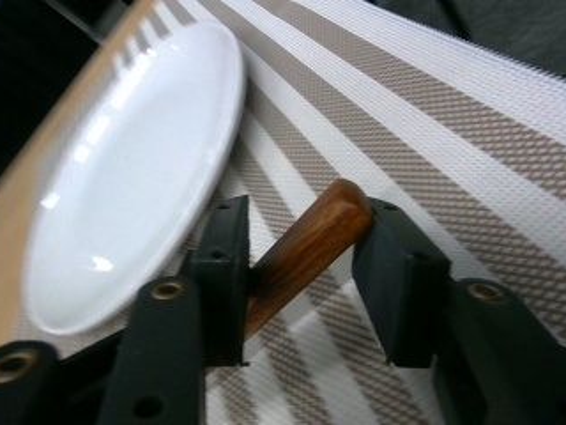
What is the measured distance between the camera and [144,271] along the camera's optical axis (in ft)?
0.52

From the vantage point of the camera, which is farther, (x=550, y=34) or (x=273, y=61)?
(x=550, y=34)

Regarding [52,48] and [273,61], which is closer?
[273,61]

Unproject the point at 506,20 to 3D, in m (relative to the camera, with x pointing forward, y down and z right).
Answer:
(0.864, -0.423, 0.491)

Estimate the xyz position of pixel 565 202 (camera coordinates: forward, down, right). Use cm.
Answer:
(9.5, -0.2, 6.8)

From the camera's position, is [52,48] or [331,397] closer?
[331,397]

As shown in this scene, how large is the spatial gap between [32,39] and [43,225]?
6.622ft

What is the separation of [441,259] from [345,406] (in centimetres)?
5.8

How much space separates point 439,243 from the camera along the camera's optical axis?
110 mm

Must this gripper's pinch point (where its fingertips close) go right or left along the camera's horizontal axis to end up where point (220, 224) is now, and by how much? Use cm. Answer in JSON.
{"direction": "left", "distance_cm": 1.8}

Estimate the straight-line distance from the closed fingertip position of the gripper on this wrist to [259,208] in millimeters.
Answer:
51

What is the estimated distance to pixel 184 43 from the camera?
0.24 m

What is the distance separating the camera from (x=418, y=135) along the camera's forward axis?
0.13 m

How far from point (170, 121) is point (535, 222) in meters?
0.20

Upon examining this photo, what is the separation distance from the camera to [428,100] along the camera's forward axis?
0.433 ft

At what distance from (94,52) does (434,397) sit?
2281 mm

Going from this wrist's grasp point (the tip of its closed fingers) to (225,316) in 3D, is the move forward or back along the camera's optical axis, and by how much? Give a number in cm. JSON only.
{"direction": "back", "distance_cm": 3.7}

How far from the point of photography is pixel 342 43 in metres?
0.17

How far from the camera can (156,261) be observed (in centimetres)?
15.6

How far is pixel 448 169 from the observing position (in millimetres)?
117

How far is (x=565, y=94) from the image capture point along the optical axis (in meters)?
0.11

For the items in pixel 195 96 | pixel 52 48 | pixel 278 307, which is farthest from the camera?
pixel 52 48

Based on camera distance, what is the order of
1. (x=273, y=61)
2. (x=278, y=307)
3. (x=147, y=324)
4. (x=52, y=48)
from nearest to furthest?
(x=147, y=324)
(x=278, y=307)
(x=273, y=61)
(x=52, y=48)

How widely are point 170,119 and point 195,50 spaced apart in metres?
0.04

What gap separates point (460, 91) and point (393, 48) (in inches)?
1.53

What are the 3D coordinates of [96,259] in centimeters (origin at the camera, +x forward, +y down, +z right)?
(22.4, 2.8, -11.1)

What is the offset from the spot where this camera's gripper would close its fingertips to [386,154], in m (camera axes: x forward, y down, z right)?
(0.021, -0.026, 0.032)
